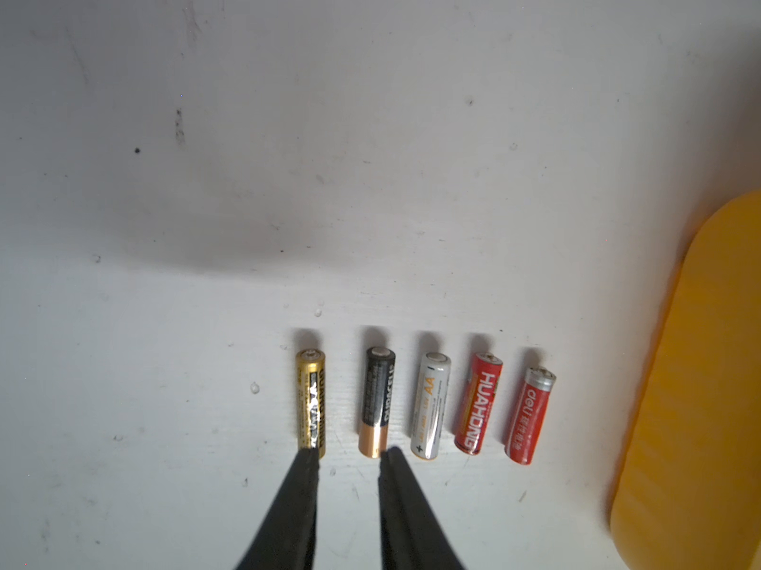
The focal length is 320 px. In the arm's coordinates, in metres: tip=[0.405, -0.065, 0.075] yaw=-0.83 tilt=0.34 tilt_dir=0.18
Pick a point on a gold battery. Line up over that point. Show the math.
Gold battery: at (310, 359)
Spot straight below the gripper: (329, 368)
Offset right in the image ≈ -0.009 m
Offset up in the image ≈ 0.010 m
Image right, in the arm's axes = (cos(yaw), sin(yaw)) = (cos(-0.83), sin(-0.83)) = (0.675, -0.738)
Image up, in the arm's axes = (-sin(yaw), cos(yaw)) = (0.738, 0.675)
Move = offset right × image right + offset up × image up = -0.009 × (0.675, -0.738) + 0.010 × (0.738, 0.675) = (0.001, 0.013) m
Target = tip + move = (0.405, -0.065) + (0.001, 0.013) = (0.406, -0.052) m
Distance to move = √(0.001² + 0.013²) = 0.013 m
Already lined up (within 0.02 m)? 0.013 < 0.02, so yes
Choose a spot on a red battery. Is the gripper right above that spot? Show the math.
Red battery: at (484, 363)
Spot straight below the gripper: (329, 368)
Offset right in the image ≈ 0.074 m
Offset up in the image ≈ 0.002 m
Image right, in the arm's axes = (cos(yaw), sin(yaw)) = (cos(-0.83), sin(-0.83)) = (0.675, -0.738)
Image up, in the arm's axes = (-sin(yaw), cos(yaw)) = (0.738, 0.675)
Move = offset right × image right + offset up × image up = 0.074 × (0.675, -0.738) + 0.002 × (0.738, 0.675) = (0.051, -0.053) m
Target = tip + move = (0.405, -0.065) + (0.051, -0.053) = (0.456, -0.118) m
Distance to move = √(0.051² + (-0.053)²) = 0.074 m
Lined up (within 0.02 m)? 0.074 ≥ 0.02, so no
